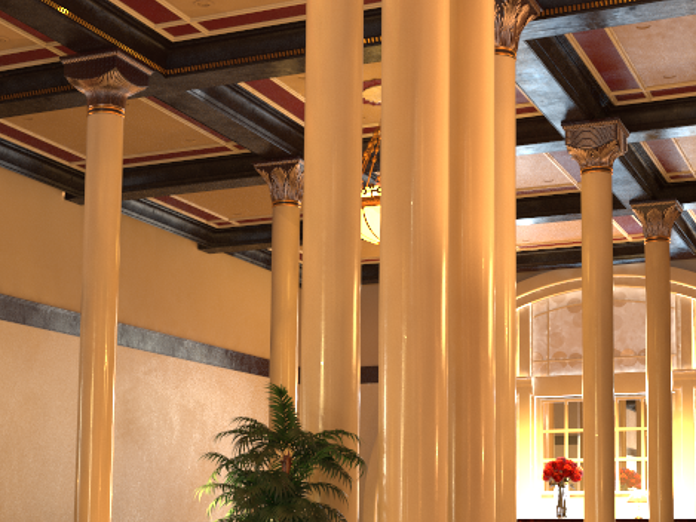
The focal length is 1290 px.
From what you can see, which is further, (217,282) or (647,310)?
(217,282)

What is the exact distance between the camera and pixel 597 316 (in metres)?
14.5

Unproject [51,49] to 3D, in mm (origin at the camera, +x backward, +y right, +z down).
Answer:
(-13401, -3038, -2135)

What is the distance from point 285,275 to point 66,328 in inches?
150

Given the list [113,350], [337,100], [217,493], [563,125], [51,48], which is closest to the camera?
[337,100]

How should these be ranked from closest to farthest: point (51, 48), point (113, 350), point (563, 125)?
point (113, 350) < point (51, 48) < point (563, 125)

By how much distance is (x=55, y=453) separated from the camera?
1771 centimetres

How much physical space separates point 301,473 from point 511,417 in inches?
169

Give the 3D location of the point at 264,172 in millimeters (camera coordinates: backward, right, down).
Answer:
(-16415, -1042, -1094)

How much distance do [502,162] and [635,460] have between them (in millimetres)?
13015

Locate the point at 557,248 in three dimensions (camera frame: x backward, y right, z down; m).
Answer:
(-23.10, 3.75, -0.21)

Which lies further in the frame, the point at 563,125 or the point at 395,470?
the point at 563,125

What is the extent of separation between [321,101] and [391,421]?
2287 mm

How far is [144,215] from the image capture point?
19.7 m

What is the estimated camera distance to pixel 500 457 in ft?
34.4

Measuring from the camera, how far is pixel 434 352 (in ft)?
21.0

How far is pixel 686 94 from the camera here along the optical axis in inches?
585

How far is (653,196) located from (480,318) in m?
12.0

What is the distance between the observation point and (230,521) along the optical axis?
6.43 metres

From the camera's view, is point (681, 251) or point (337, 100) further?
point (681, 251)

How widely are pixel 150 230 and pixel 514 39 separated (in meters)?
10.4

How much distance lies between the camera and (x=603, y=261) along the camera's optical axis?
47.9 ft

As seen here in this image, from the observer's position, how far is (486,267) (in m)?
7.29
